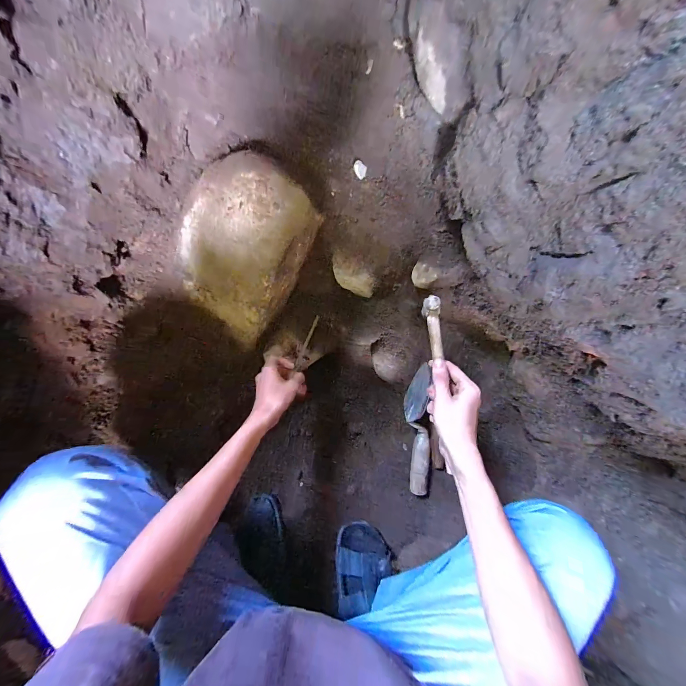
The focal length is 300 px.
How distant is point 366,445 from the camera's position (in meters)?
0.684

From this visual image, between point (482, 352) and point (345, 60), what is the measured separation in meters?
0.550

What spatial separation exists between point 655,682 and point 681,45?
850 millimetres

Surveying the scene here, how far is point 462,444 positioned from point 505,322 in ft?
0.799

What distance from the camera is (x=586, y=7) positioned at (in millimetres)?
235

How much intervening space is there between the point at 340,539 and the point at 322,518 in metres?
0.054

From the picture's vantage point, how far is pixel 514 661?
0.308 m

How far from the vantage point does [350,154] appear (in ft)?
1.836

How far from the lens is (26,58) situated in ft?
1.164

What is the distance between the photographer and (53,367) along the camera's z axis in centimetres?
49.9

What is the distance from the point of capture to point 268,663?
0.275 m

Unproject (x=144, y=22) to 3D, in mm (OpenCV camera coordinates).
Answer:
(-263, -425, 398)

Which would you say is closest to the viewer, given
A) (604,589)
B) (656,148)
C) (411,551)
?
(656,148)

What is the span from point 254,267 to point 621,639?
0.918 metres

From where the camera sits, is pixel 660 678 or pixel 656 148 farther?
pixel 660 678

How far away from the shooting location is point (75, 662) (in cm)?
21.8

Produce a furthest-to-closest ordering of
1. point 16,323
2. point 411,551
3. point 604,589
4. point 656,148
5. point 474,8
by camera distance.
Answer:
point 411,551 → point 16,323 → point 604,589 → point 474,8 → point 656,148

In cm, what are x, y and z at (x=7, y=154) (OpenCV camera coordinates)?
(-41.8, -23.4, 37.3)

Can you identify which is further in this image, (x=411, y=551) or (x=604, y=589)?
(x=411, y=551)

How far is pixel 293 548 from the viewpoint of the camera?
2.002 ft

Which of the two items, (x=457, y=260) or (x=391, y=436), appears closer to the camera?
(x=457, y=260)

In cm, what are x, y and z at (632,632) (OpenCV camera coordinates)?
(49.6, 49.5, 51.4)

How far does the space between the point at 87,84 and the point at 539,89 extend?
0.533 metres
